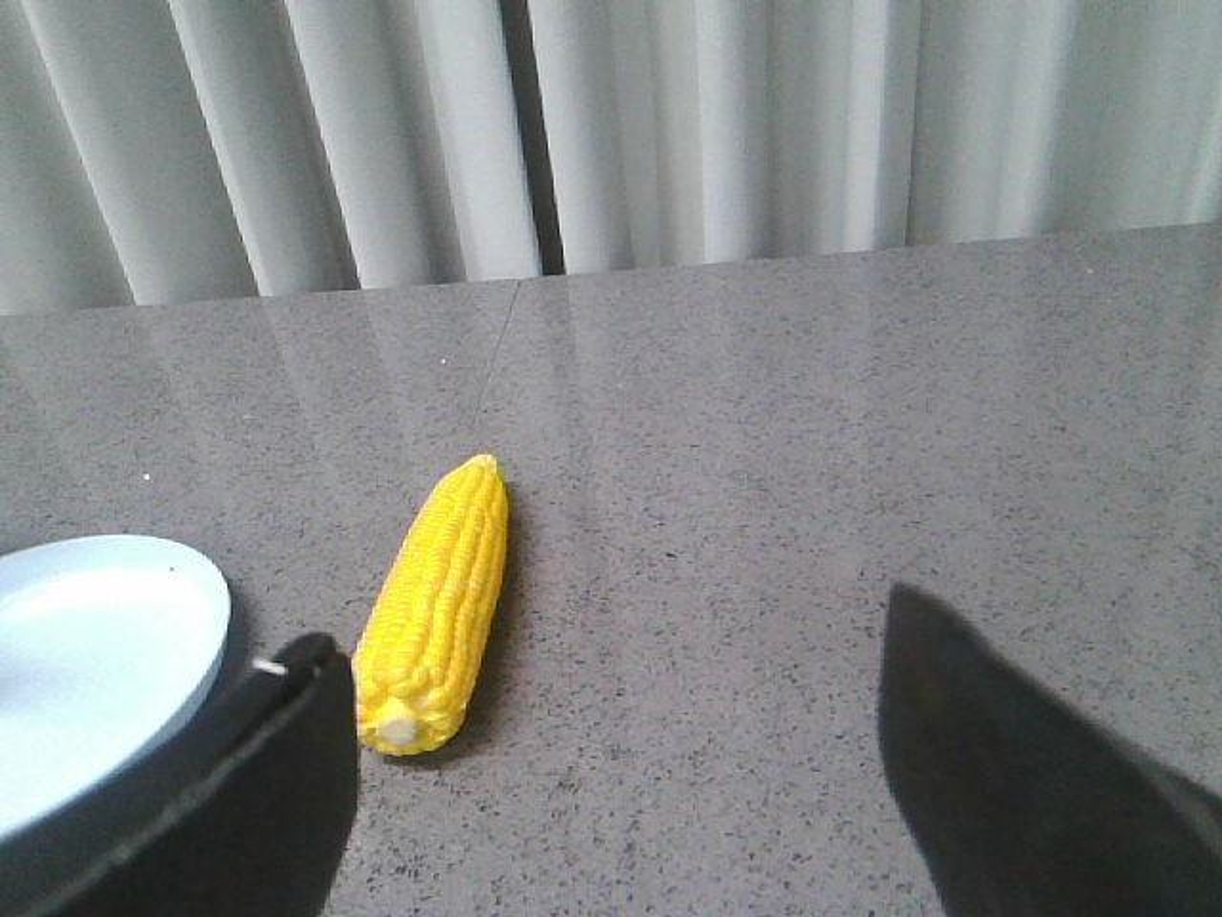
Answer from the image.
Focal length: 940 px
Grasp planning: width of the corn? 46 millimetres
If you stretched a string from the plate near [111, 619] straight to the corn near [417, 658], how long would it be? 192 millimetres
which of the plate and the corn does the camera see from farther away the plate
